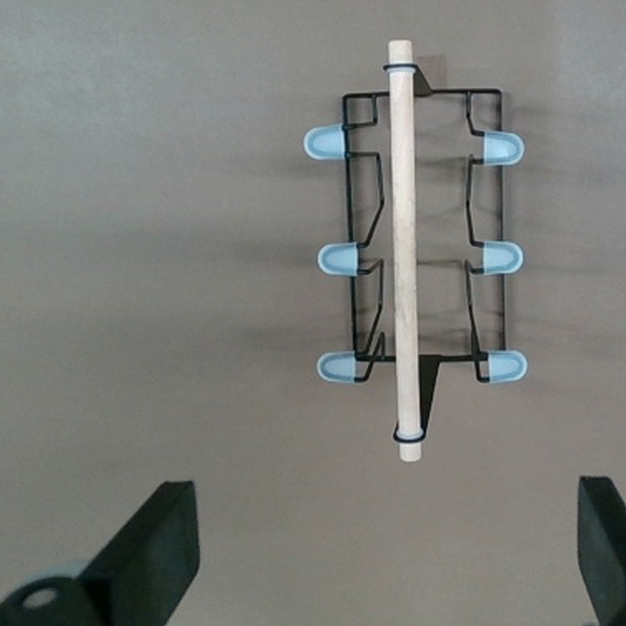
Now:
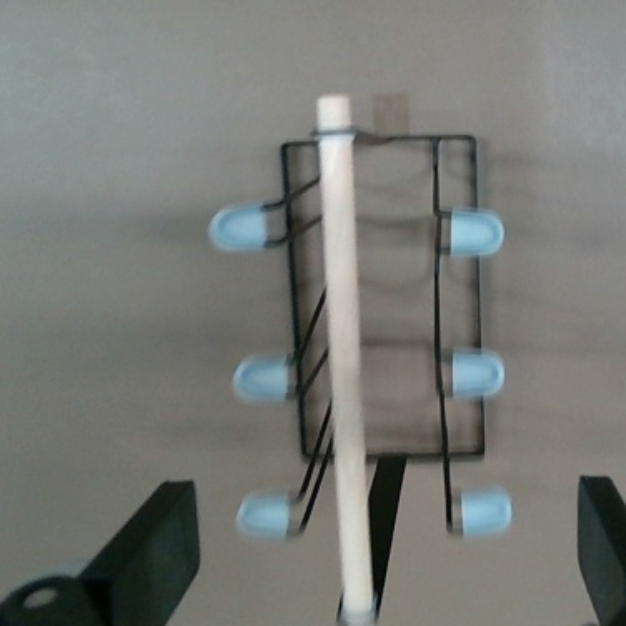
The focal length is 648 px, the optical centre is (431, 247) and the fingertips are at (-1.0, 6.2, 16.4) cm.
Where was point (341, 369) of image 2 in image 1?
[402, 241]
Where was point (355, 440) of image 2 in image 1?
[411, 299]
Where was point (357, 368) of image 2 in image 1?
[413, 243]
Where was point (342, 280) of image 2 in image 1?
[404, 175]
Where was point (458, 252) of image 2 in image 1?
[490, 162]
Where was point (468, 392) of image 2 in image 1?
[495, 269]
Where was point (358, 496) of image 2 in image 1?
[412, 340]
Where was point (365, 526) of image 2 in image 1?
[416, 365]
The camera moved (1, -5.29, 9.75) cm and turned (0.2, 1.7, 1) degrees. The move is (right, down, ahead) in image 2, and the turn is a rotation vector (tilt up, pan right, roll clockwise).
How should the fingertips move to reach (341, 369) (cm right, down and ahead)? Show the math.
Match in image 1: (402, 241)
Lens distortion: small
Corrected for the turn = (402, 241) rotated by (-0.2, -1.7, -1) degrees = (383, 244)
Parallax in y = 244 − 369 = -125 px
Pixels from centre = 244 − 247 = -3 px
Depth = (focal length × move down − pixels from centre × move ahead) ÷ parallax = (648 × (-5.29) − (-3) × 9.75) ÷ (-125) = (-3427.92 − (-29.25)) ÷ (-125) = -3398.67 ÷ (-125) = 27.2 cm
Right of the camera = (x − centre x) × depth ÷ focal length = (341 − 431) × 27.2 ÷ 648 = -3.8 cm
Down from the camera = (y − centre y) × depth ÷ focal length = (369 − 247) × 27.2 ÷ 648 = 5.1 cm
From the fingertips = (right, down, depth) − fingertips = (-3.8, 5.1, 27.2) − (-1.0, 6.2, 16.4) = (-2.8, -1.1, 10.8) cm
Between the fingers? no
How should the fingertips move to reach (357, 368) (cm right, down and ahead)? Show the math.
Match in image 1: (413, 243)
Lens distortion: small
Corrected for the turn = (413, 243) rotated by (-0.2, -1.7, -1) degrees = (394, 246)
Parallax in y = 246 − 368 = -122 px
Pixels from centre = 246 − 247 = -1 px
Depth = (focal length × move down − pixels from centre × move ahead) ÷ parallax = (648 × (-5.29) − (-1) × 9.75) ÷ (-122) = (-3427.92 − (-9.75)) ÷ (-122) = -3418.17 ÷ (-122) = 28.0 cm
Right of the camera = (x − centre x) × depth ÷ focal length = (357 − 431) × 28.0 ÷ 648 = -3.2 cm
Down from the camera = (y − centre y) × depth ÷ focal length = (368 − 247) × 28.0 ÷ 648 = 5.2 cm
From the fingertips = (right, down, depth) − fingertips = (-3.2, 5.2, 28.0) − (-1.0, 6.2, 16.4) = (-2.2, -1.0, 11.6) cm
Between the fingers? no
